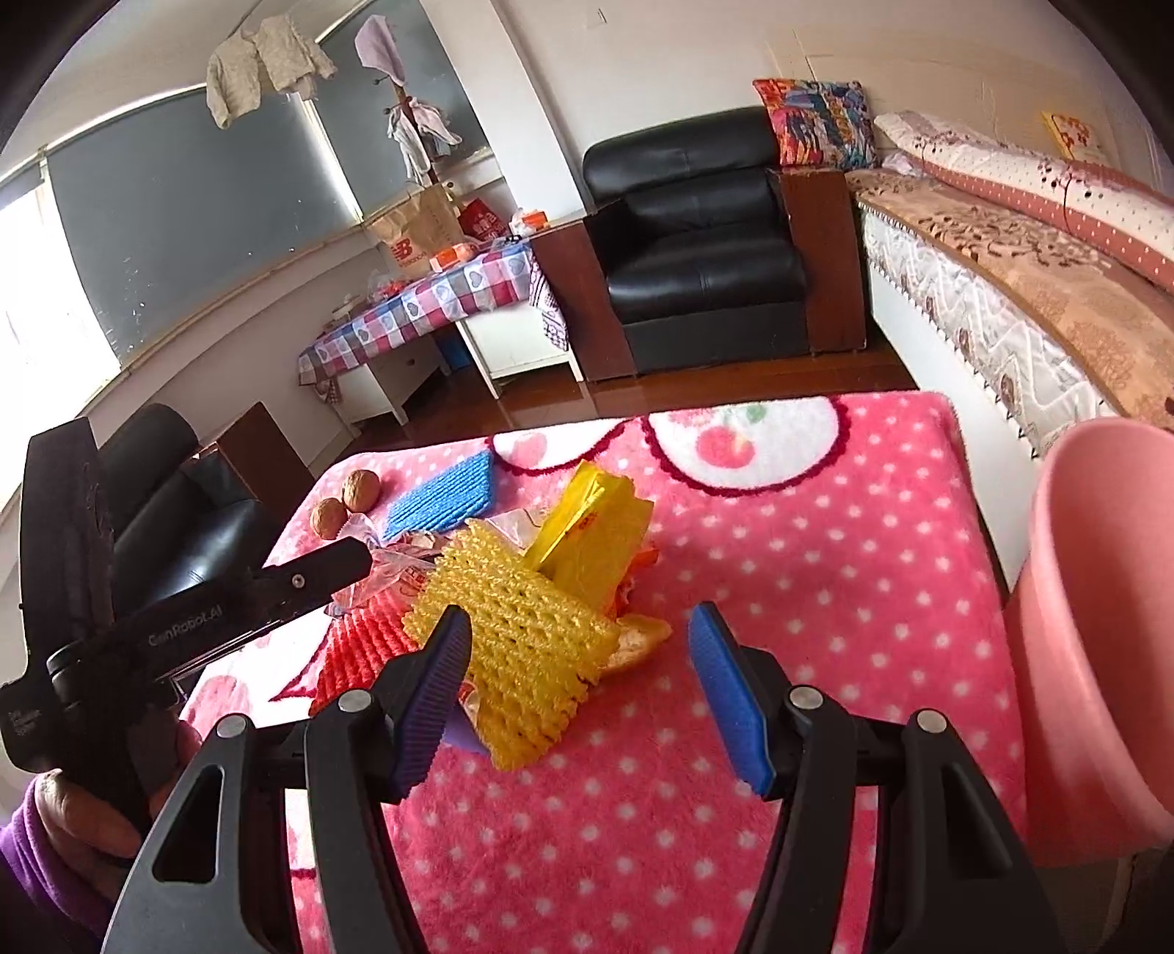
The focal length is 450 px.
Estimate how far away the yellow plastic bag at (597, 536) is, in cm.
16.4
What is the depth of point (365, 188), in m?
1.751
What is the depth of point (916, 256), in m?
0.579
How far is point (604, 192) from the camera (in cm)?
141.9
